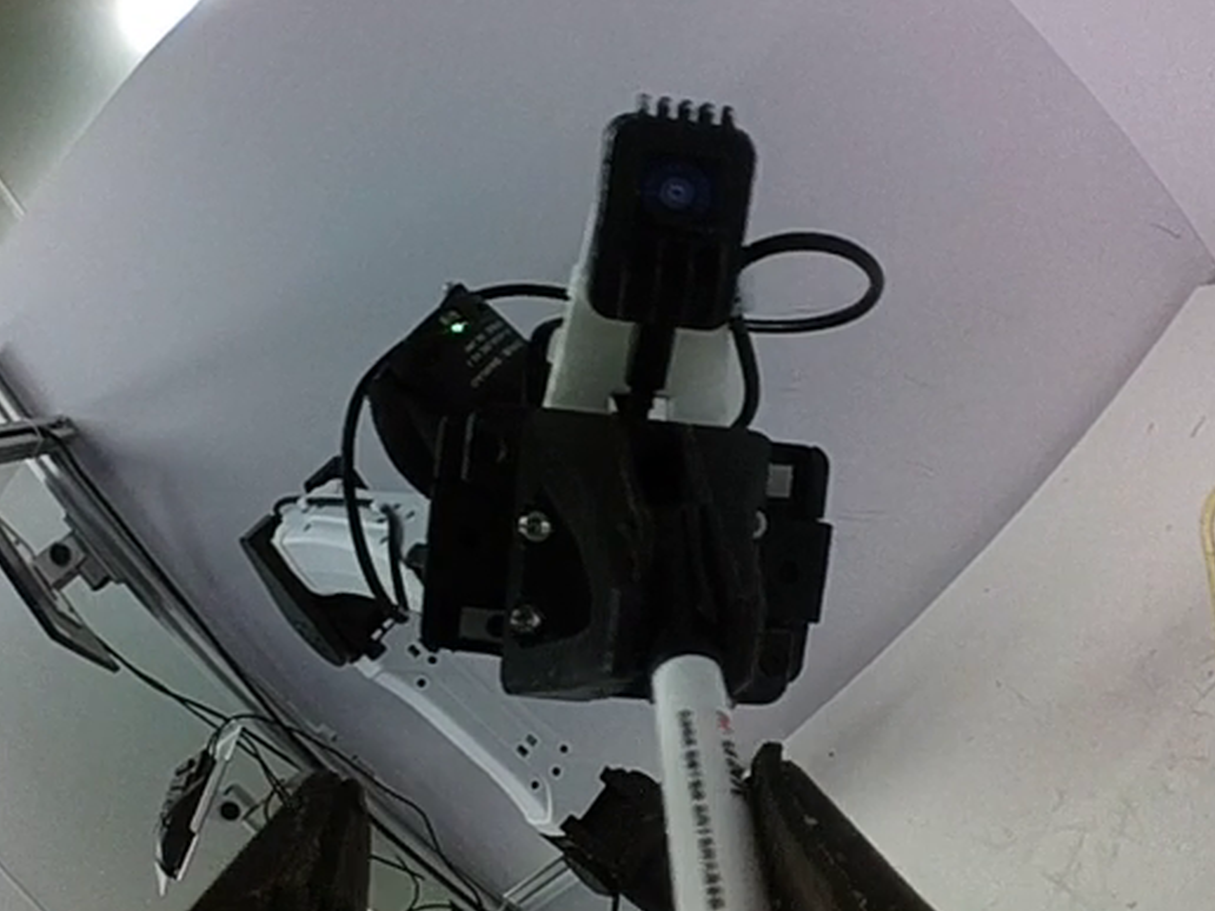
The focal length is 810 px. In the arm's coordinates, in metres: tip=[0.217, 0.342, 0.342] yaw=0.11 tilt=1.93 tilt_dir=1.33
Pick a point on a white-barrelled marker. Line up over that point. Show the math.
White-barrelled marker: at (702, 777)
Going straight down, the gripper lands: below the image
Offset right in the image ≈ 0.017 m
Offset up in the image ≈ -0.009 m, ignoring height (the point only appears above the landing spot because of the viewpoint)
Image right, in the arm's axes = (cos(yaw), sin(yaw)) = (cos(0.11), sin(0.11)) = (0.994, 0.110)
Image up, in the arm's axes = (-sin(yaw), cos(yaw)) = (-0.110, 0.994)
Move = offset right × image right + offset up × image up = 0.017 × (0.994, 0.110) + (-0.009) × (-0.110, 0.994) = (0.018, -0.007) m
Target = tip + move = (0.217, 0.342) + (0.018, -0.007) = (0.235, 0.335) m
Distance to move = √(0.018² + (-0.007)²) = 0.019 m
Lined up before moving (within 0.02 m)? 0.019 < 0.02, so yes
